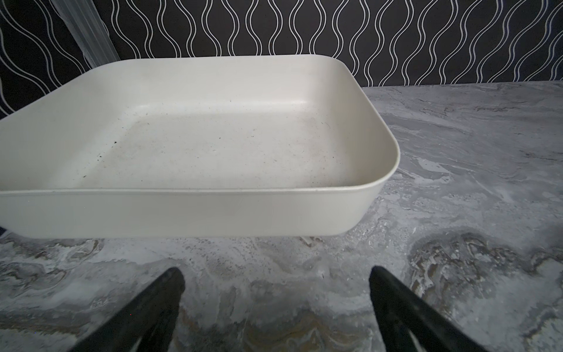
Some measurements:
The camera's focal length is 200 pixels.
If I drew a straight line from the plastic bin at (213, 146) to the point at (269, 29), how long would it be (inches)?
10.0 in
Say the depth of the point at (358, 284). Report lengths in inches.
6.1 in
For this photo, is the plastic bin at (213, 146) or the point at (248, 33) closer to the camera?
The plastic bin at (213, 146)
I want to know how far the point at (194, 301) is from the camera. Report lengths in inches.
6.0 in
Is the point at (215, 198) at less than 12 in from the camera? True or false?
True
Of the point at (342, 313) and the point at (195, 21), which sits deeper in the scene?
The point at (195, 21)
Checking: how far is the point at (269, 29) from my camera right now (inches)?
15.0 in
